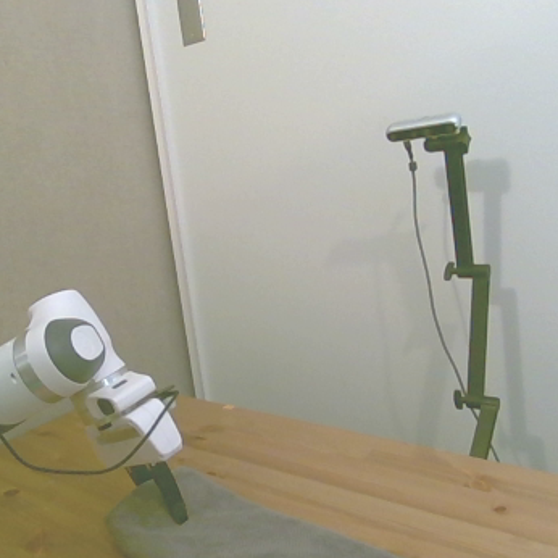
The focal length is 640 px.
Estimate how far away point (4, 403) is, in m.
0.758
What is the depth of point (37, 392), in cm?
75.0
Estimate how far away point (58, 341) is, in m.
0.742
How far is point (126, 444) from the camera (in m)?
0.850
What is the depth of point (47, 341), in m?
0.739
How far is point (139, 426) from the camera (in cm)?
78.7
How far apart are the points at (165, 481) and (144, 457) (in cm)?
4.7
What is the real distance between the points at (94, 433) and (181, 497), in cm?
16.0
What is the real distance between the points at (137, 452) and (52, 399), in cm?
14.1
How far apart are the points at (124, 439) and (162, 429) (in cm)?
7.9
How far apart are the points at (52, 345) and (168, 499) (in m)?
0.265
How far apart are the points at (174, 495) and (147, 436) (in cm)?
11.6
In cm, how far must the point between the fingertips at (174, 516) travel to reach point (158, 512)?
2.7
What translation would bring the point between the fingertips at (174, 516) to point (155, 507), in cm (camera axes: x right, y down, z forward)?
-2.8, -1.0, 1.2
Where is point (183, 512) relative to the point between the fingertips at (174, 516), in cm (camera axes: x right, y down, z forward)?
1.3, -1.5, -2.6
